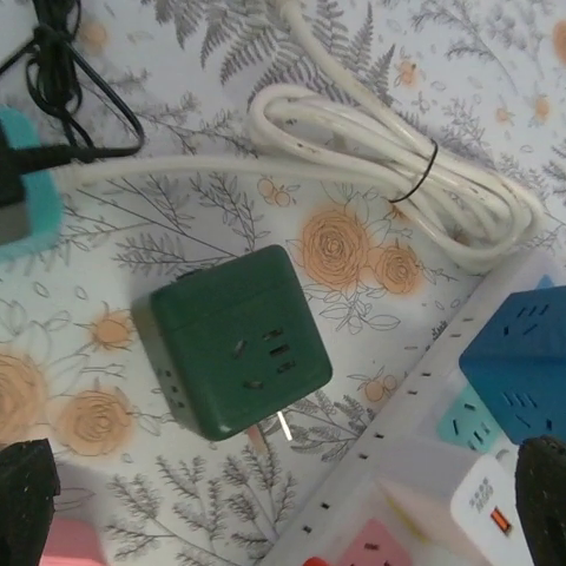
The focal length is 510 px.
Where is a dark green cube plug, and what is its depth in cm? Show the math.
Pixel: (224, 324)
Opposite edges: (204, 270), (263, 418)
Size in the image = √((263 - 204)² + (418 - 270)²) = 159 px
True size ≈ 5.6 cm
Distance from the camera = focal length · true size / size in the image = 510 · 5.6 / 159 = 18.0 cm
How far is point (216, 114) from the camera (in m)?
0.250
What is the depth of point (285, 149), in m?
0.228
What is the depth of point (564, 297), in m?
0.235
